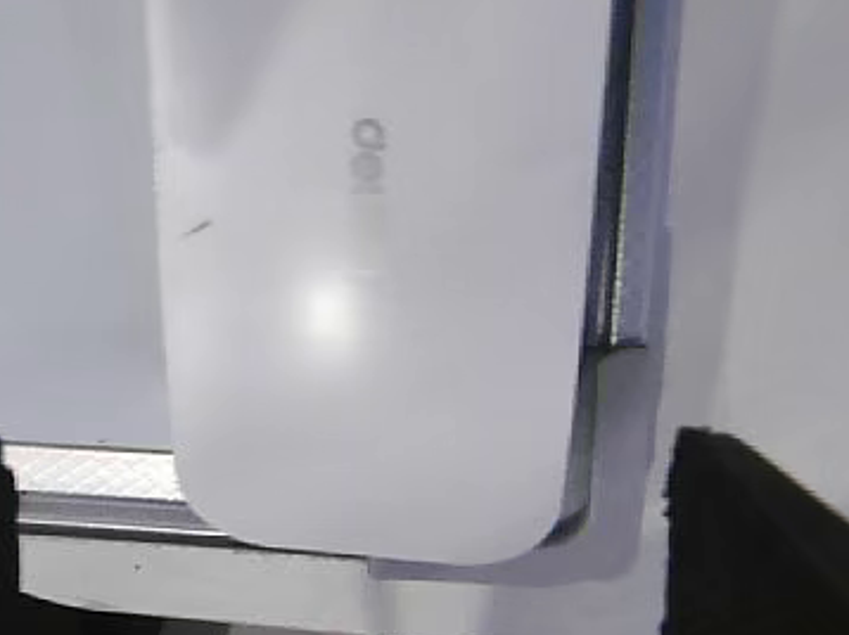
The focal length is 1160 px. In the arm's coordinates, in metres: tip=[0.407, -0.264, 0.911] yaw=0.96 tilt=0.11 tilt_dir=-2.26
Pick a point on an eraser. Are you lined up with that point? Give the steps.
Eraser: pixel (380, 143)
Spot straight below the gripper: (365, 305)
Gap right in the image ≈ 0.002 m
Gap up in the image ≈ 0.025 m
Image right, in the arm's axes = (cos(yaw), sin(yaw)) = (cos(0.96), sin(0.96)) = (0.574, 0.819)
Image up, in the arm's axes = (-sin(yaw), cos(yaw)) = (-0.819, 0.574)
Move = gap right × image right + gap up × image up = 0.002 × (0.574, 0.819) + 0.025 × (-0.819, 0.574) = (-0.019, 0.016) m
Goal = tip + move = (0.407, -0.264) + (-0.019, 0.016) = (0.388, -0.248) m
Distance to move = √((-0.019)² + 0.016²) = 0.025 m
Lined up (within 0.02 m)? 0.025 ≥ 0.02, so no
